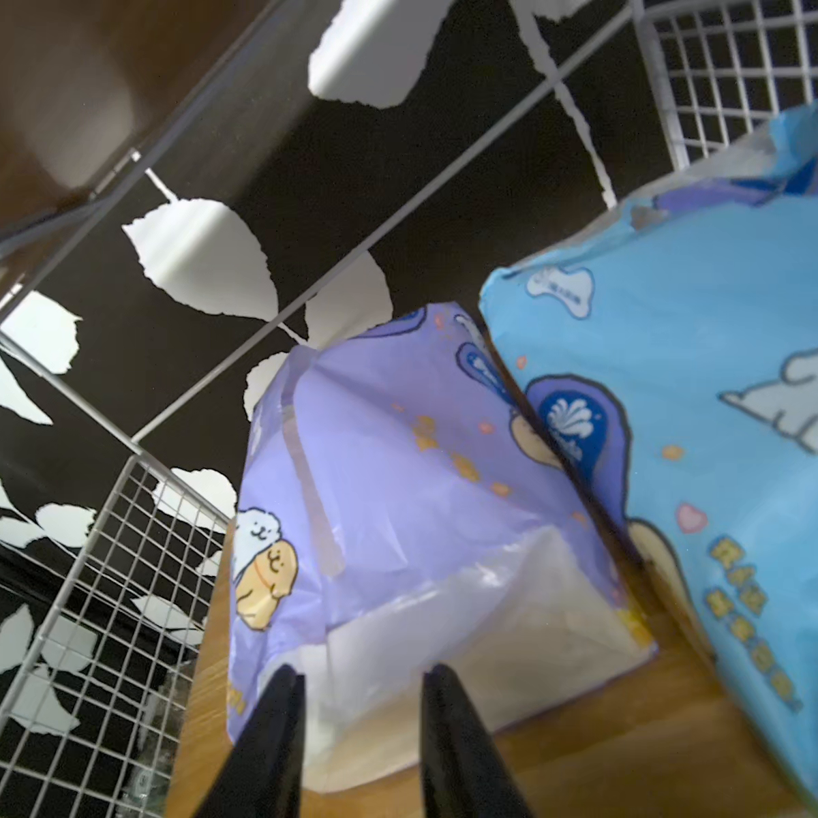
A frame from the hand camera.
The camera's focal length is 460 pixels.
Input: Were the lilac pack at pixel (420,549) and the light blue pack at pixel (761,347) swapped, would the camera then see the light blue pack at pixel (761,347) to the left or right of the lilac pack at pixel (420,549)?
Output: Left
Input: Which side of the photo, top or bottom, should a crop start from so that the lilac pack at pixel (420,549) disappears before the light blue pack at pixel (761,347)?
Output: Bottom
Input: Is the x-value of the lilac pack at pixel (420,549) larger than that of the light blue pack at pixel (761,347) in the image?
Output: No
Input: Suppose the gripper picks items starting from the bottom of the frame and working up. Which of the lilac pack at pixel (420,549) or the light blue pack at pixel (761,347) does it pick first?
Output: The lilac pack
